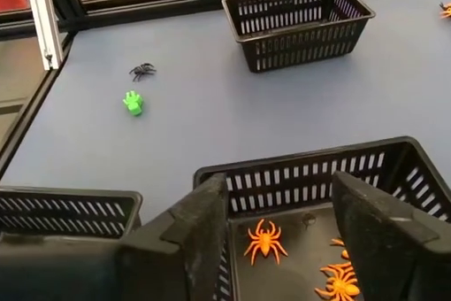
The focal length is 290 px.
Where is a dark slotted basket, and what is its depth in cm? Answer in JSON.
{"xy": [298, 29], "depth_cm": 30.2}
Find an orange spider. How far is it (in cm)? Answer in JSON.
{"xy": [264, 243], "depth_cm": 21.1}
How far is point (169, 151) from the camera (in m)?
0.283
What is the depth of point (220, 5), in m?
0.459
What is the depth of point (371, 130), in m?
0.275
